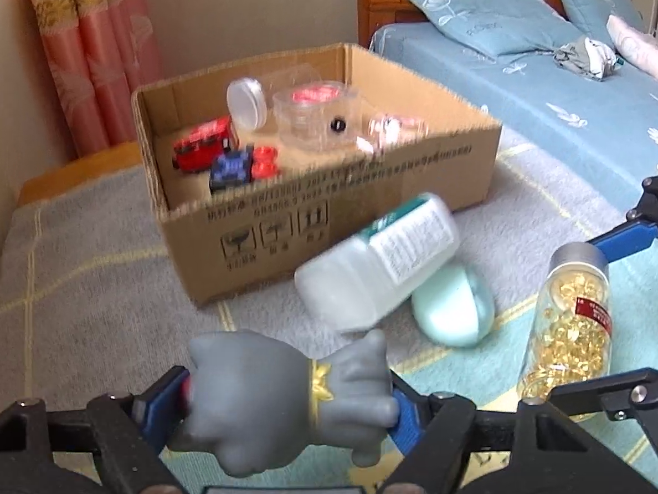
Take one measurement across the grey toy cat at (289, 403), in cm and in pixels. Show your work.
True size: about 6.4 cm
Edge pixels: (188, 404), (397, 403)
Size in pixels = sqrt((397 - 188)^2 + (404 - 403)^2) = 209 px
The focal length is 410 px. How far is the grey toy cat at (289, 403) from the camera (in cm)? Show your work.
Depth = focal length * true size / size in pixels = 410 * 6.4 / 209 = 12.6 cm
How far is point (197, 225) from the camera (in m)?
0.219
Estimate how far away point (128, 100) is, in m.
0.653
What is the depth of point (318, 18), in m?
1.247
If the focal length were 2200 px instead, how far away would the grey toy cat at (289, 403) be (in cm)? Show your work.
Depth = focal length * true size / size in pixels = 2200 * 6.4 / 209 = 67.4 cm
